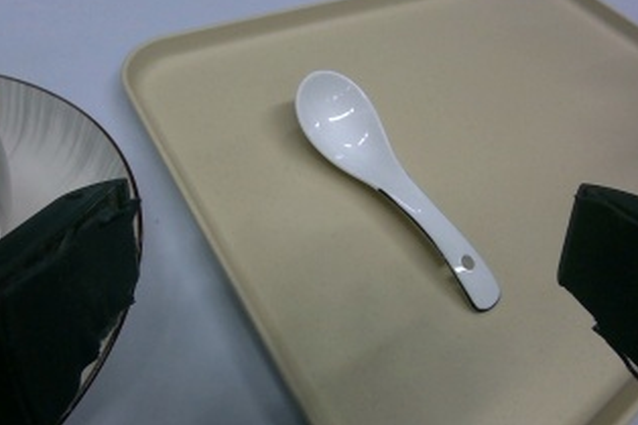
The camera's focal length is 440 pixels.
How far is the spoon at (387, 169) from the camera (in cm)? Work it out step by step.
Real span ≈ 12.9 cm
Opposite edges: (301, 82), (493, 275)
Span in the image = √((493 − 301)² + (275 − 82)²) = 272 px
Depth = focal length × real span ÷ span in the image = 440 × 12.9 ÷ 272 = 20.9 cm
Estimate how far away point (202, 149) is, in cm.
21.7
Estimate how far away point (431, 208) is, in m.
0.209
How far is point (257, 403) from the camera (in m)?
0.154
